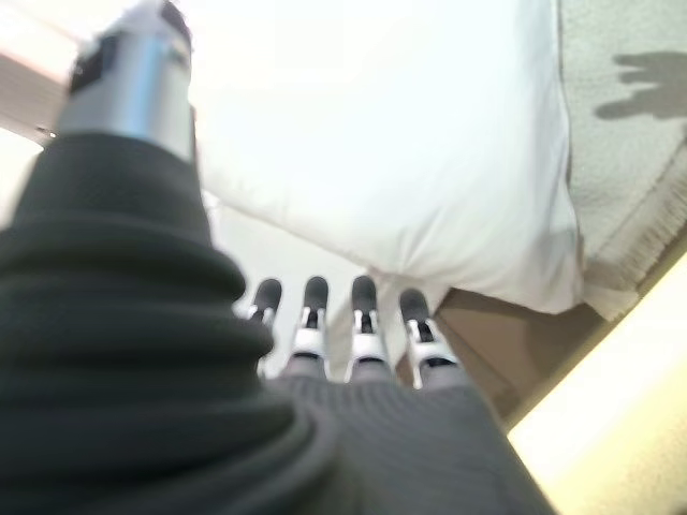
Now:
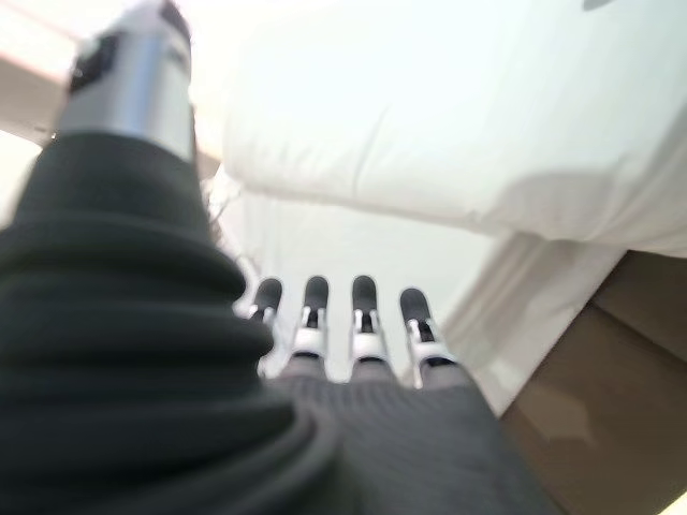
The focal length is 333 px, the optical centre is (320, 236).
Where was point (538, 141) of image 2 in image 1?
[375, 208]
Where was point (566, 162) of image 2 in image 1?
[386, 224]
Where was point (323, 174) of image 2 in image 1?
[266, 206]
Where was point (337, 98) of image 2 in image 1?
[279, 148]
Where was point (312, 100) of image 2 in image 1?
[264, 145]
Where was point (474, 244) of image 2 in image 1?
[353, 268]
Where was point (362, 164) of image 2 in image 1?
[288, 204]
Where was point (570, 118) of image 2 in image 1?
[390, 196]
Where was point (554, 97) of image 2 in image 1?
[385, 181]
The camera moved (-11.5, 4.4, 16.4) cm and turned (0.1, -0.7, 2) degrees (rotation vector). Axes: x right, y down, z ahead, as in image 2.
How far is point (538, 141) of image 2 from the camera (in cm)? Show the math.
Same point in image 1: (375, 208)
Lens distortion: too large to triangulate
Estimated depth ≈ 31.1 cm
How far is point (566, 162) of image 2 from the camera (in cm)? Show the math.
Same point in image 1: (386, 224)
Lens distortion: too large to triangulate
Estimated depth ≈ 29.4 cm
